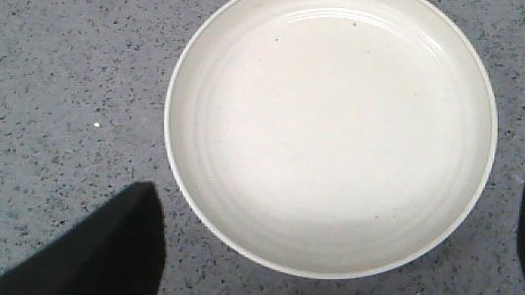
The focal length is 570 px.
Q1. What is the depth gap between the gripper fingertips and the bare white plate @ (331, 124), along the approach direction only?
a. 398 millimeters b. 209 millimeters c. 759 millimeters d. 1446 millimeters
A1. b

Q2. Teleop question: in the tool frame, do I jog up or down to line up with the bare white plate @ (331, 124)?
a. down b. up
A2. a

